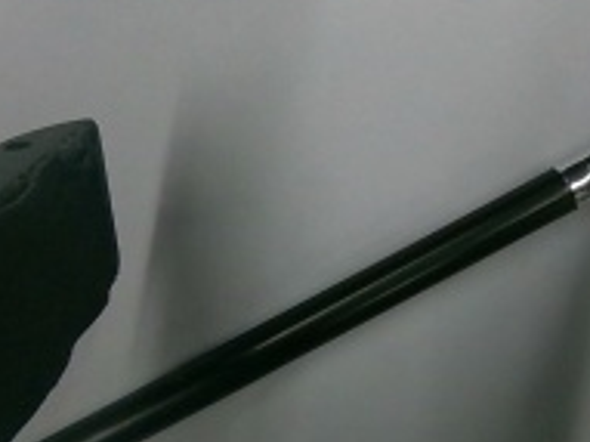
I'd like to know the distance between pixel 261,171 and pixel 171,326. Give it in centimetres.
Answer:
They're about 2.9 cm apart.
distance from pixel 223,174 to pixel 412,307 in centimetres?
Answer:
The distance is about 3.7 cm.
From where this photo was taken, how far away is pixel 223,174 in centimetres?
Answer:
11.0 cm or so.
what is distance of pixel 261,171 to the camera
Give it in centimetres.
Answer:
The camera is 10.9 cm from pixel 261,171.
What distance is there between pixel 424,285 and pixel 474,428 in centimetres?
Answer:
Looks like 2.5 cm.
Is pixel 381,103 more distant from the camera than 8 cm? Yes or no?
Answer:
Yes
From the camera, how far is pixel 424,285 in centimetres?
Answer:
The camera is 10.8 cm from pixel 424,285.
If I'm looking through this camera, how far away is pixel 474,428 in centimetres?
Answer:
Roughly 11.0 cm.
